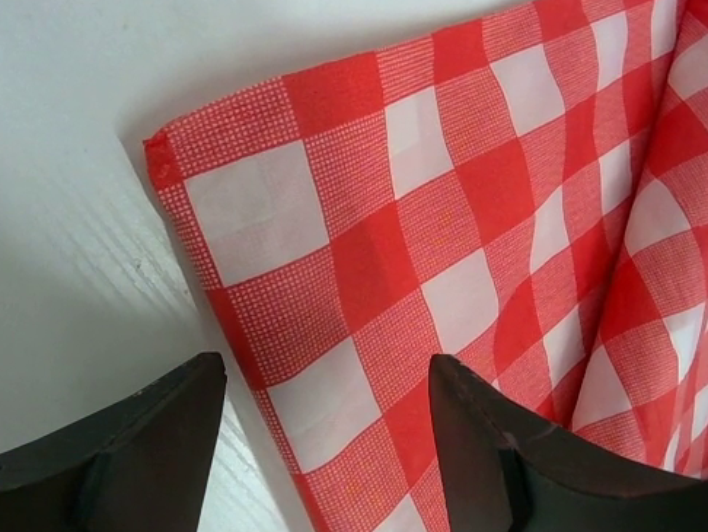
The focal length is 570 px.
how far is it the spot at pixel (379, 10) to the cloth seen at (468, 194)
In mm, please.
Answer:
66 mm
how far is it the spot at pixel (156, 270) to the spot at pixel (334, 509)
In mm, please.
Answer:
85 mm
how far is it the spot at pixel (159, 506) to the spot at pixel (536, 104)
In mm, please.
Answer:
196 mm
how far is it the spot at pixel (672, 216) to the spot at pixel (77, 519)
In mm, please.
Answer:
268 mm
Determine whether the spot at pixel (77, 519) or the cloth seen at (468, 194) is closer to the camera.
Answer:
the spot at pixel (77, 519)
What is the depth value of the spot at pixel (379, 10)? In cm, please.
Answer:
18.4 cm
